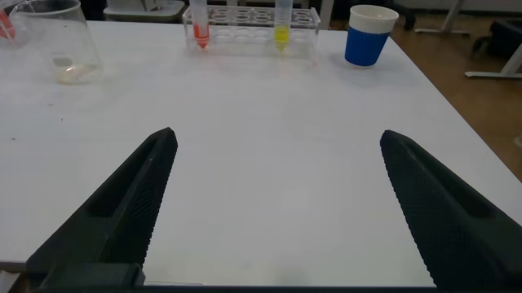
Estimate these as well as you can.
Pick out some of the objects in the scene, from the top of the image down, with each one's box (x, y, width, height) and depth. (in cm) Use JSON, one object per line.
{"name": "glass beaker", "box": [11, 0, 91, 85], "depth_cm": 35.3}
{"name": "tube with yellow liquid", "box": [274, 0, 19, 52], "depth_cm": 46.9}
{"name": "tube with red liquid", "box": [189, 0, 21, 49], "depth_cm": 46.0}
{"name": "blue paper cup", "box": [345, 5, 54, 61], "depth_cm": 42.6}
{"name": "clear test tube rack", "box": [183, 6, 138, 53], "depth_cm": 52.5}

